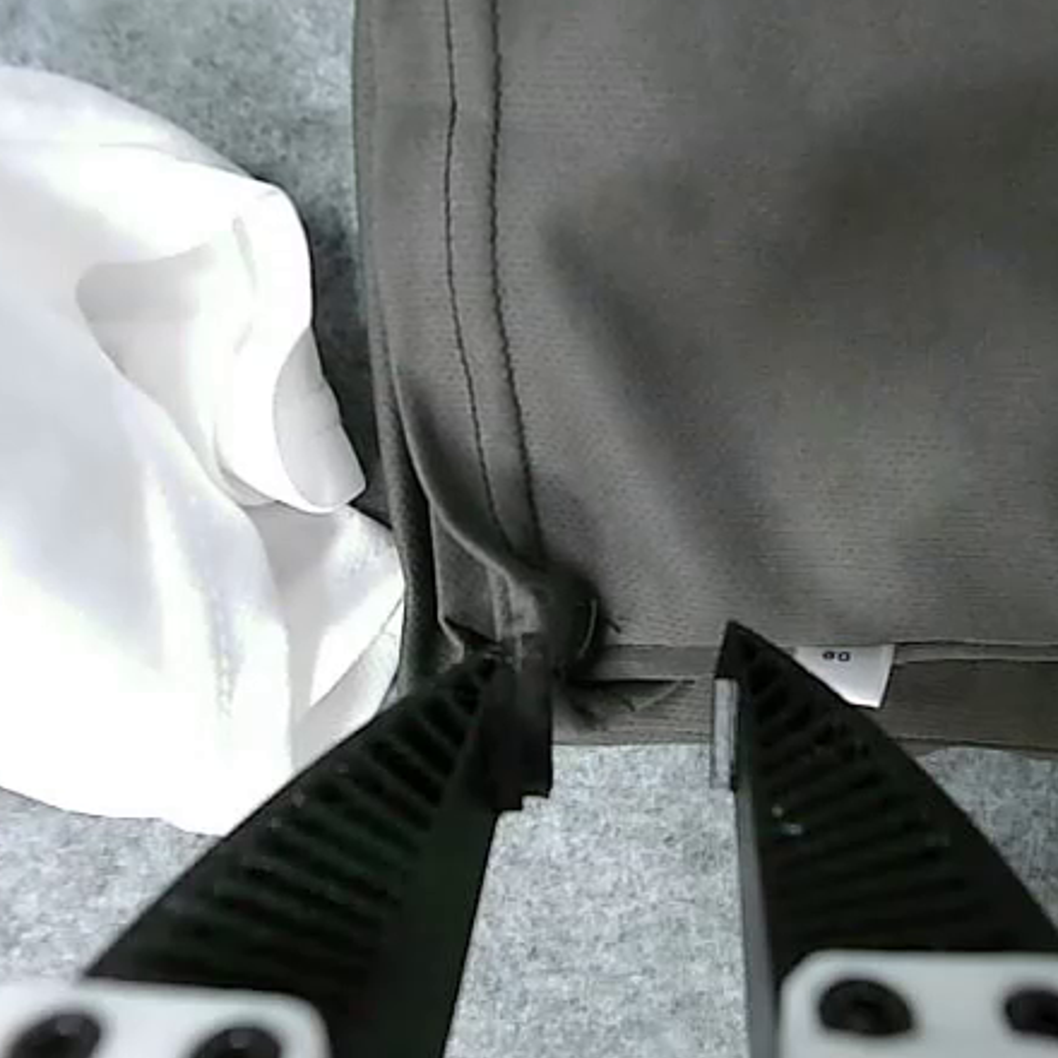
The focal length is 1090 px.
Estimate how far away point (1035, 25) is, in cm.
15.3
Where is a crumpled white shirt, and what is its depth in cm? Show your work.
Position in the image: (68, 455)
Endpoints: (126, 104), (126, 816)
Size in pixels = 816 − 104 = 712 px
Actual size ≈ 10.3 cm
Depth = focal length × actual size ÷ size in pixels = 1090 × 10.3 ÷ 712 = 15.8 cm
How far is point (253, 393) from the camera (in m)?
0.165
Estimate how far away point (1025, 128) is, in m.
0.154
